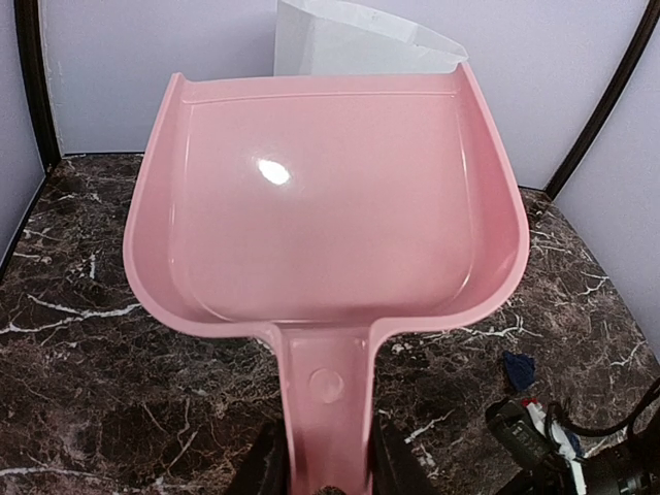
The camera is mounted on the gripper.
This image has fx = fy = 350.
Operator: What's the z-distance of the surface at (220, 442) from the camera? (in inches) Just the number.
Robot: 11.1
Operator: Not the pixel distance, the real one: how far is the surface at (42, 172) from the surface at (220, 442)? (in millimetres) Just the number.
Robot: 551
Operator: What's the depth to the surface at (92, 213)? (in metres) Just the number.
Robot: 0.428
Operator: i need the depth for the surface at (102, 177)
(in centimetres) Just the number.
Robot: 47.9
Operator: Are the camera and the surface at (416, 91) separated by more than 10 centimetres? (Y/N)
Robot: Y
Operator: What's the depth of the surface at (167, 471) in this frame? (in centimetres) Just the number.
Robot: 24.8
